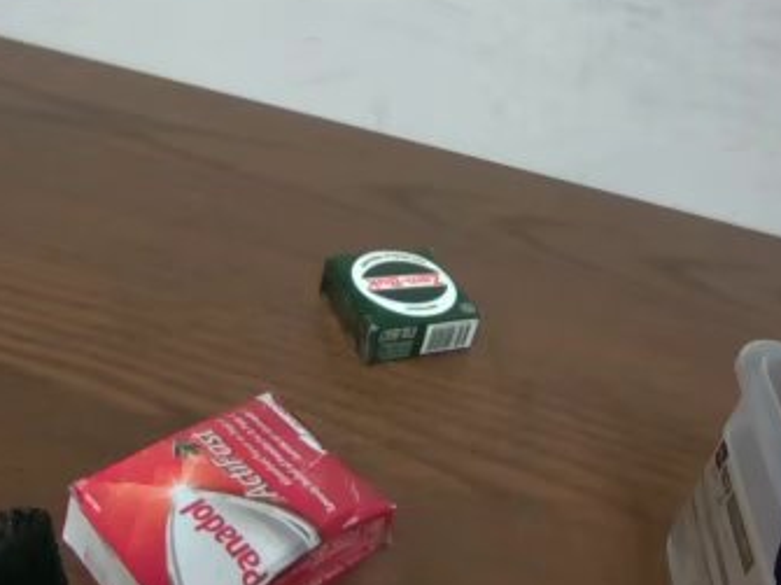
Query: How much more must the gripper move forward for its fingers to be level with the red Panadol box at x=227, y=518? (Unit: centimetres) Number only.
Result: 11.1
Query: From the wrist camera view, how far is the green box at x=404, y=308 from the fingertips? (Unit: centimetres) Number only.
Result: 28.0
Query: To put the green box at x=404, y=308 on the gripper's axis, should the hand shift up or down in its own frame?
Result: down
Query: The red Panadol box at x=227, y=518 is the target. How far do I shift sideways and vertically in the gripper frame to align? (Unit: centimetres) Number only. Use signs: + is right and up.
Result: (-5.5, -10.4)
